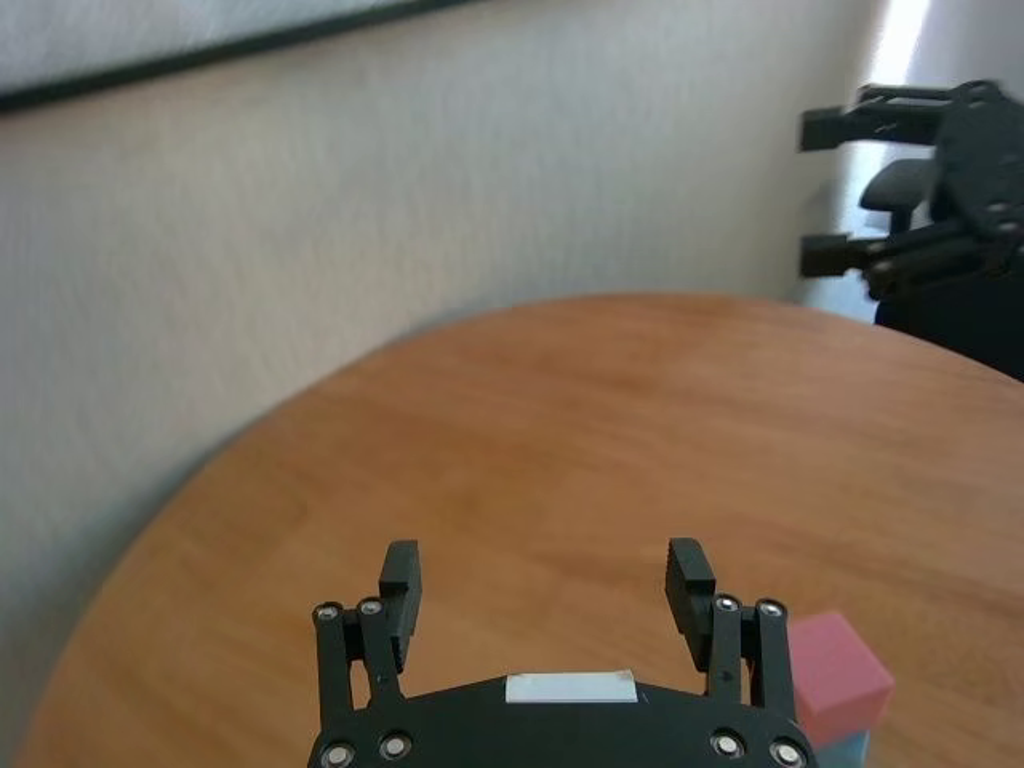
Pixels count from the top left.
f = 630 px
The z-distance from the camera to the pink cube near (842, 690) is 206 mm.
